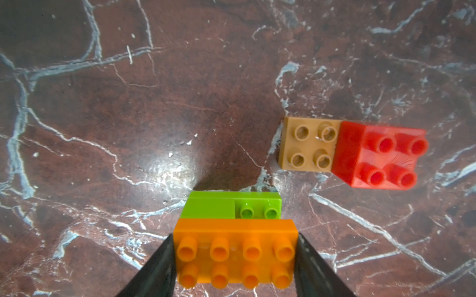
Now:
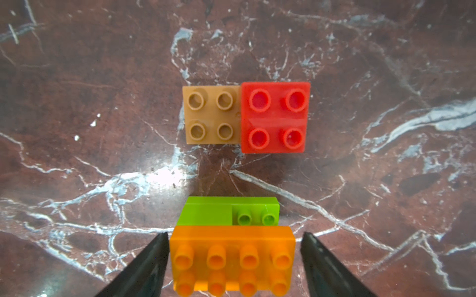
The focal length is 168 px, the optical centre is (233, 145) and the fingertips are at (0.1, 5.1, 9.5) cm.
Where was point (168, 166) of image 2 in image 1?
[252, 186]
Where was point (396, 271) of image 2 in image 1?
[445, 294]
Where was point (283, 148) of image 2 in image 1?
[395, 187]
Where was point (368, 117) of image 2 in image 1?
[444, 154]
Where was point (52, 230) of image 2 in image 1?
[130, 238]
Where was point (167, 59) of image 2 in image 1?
[270, 89]
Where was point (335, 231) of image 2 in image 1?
[395, 255]
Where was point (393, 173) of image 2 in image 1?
[458, 206]
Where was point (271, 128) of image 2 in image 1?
[388, 170]
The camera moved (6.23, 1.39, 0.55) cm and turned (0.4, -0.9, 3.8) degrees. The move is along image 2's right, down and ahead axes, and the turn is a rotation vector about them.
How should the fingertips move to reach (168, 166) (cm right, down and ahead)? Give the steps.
Match in image 1: (252, 186)
Lens distortion: small
Without the rotation = (252, 186) rotated by (-0.4, 0.9, -3.8) degrees = (257, 186)
Disparity in x = 257 - 168 = 89 px
Pixels from centre = 257 - 233 = 24 px
Depth = (focal length * move right - pixels from centre * move ahead) / disparity = (168 * 6.23 - 24 * 0.55) / 89 = (1046.64 - 13.2) / 89 = 1033.44 / 89 = 11.6 cm
Right of the camera ~ -4.6 cm
Down from the camera ~ 1.3 cm
From the fingertips = (right, down, depth) - fingertips = (-4.6, 1.3, 11.6) - (0.1, 5.1, 9.5) = (-4.7, -3.8, 2.1) cm
Between the fingers? no
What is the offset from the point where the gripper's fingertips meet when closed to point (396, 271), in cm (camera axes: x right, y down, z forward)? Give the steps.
Match in image 1: (445, 294)
Lens distortion: small
Without the rotation = (445, 294) rotated by (-0.4, 0.9, -3.8) degrees = (463, 284)
Disparity in x = 463 - 396 = 67 px
Pixels from centre = 463 - 233 = 230 px
Depth = (focal length * move right - pixels from centre * move ahead) / disparity = (168 * 6.23 - 230 * 0.55) / 67 = (1046.64 - 126.5) / 67 = 920.14 / 67 = 13.7 cm
Right of the camera ~ 13.4 cm
Down from the camera ~ 9.6 cm
From the fingertips = (right, down, depth) - fingertips = (13.4, 9.6, 13.7) - (0.1, 5.1, 9.5) = (13.3, 4.5, 4.2) cm
Between the fingers? no
